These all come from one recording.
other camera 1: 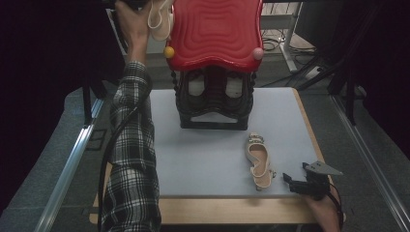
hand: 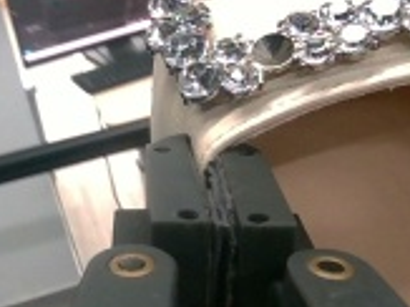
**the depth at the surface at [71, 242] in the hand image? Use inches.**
About 63.2 inches.

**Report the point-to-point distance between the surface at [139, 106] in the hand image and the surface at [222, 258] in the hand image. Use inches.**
About 43.3 inches.

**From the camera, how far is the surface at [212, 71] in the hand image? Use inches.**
About 4.6 inches.

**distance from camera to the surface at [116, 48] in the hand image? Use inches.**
About 58.2 inches.

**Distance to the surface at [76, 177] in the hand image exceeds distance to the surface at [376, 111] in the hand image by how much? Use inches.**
About 59.6 inches.

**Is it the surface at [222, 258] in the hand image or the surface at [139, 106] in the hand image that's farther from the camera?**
The surface at [139, 106] in the hand image.

